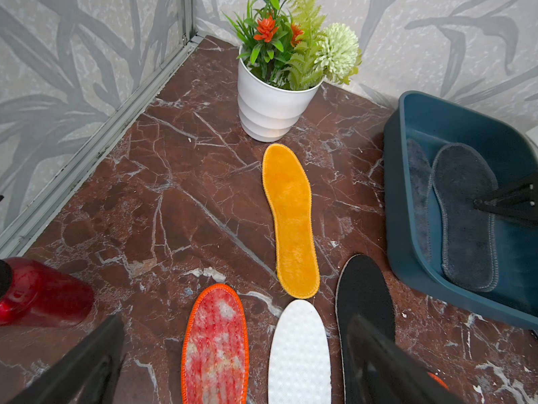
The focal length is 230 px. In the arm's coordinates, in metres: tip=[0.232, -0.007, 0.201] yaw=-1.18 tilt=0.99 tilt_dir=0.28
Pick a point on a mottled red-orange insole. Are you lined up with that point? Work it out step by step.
Mottled red-orange insole: pixel (216, 344)
Where the gripper would land if lowered straight down: (209, 333)
Offset right in the picture ≈ 0.009 m
Offset up in the picture ≈ -0.010 m
Picture right, in the arm's axes = (cos(yaw), sin(yaw)) = (cos(-1.18), sin(-1.18)) = (0.381, -0.925)
Picture up, in the arm's axes = (-sin(yaw), cos(yaw)) = (0.925, 0.381)
Move = offset right * picture right + offset up * picture up = 0.009 * (0.381, -0.925) + (-0.010) * (0.925, 0.381) = (-0.006, -0.012) m
Goal = tip + move = (0.232, -0.007) + (-0.006, -0.012) = (0.226, -0.019) m
Distance to move = sqrt((-0.006)^2 + (-0.012)^2) = 0.013 m
Lined up (within 0.02 m)? 0.013 < 0.02, so yes
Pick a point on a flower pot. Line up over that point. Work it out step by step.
Flower pot: pixel (271, 108)
Where the gripper would land if lowered straight down: (209, 333)
Offset right in the picture ≈ 0.068 m
Offset up in the picture ≈ 0.264 m
Picture right, in the arm's axes = (cos(yaw), sin(yaw)) = (cos(-1.18), sin(-1.18)) = (0.381, -0.925)
Picture up, in the arm's axes = (-sin(yaw), cos(yaw)) = (0.925, 0.381)
Move = offset right * picture right + offset up * picture up = 0.068 * (0.381, -0.925) + 0.264 * (0.925, 0.381) = (0.270, 0.038) m
Goal = tip + move = (0.232, -0.007) + (0.270, 0.038) = (0.502, 0.031) m
Distance to move = sqrt(0.270^2 + 0.038^2) = 0.273 m
Lined up before the move (within 0.02 m)? 0.273 >= 0.02, so no
